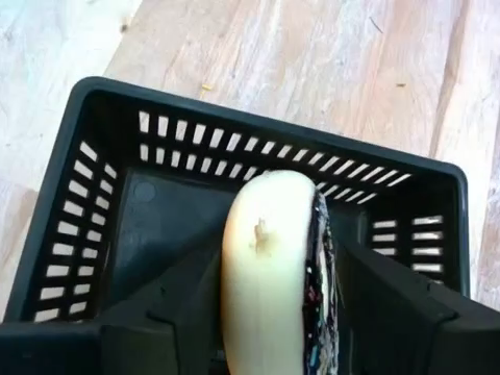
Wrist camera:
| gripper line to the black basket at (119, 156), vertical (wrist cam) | Up 1.8 cm. |
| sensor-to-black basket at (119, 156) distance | 15.1 cm. |
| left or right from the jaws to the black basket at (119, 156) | Left. |
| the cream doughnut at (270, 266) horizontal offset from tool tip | Left 0.4 cm. |
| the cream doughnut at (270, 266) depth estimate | 8.8 cm. |
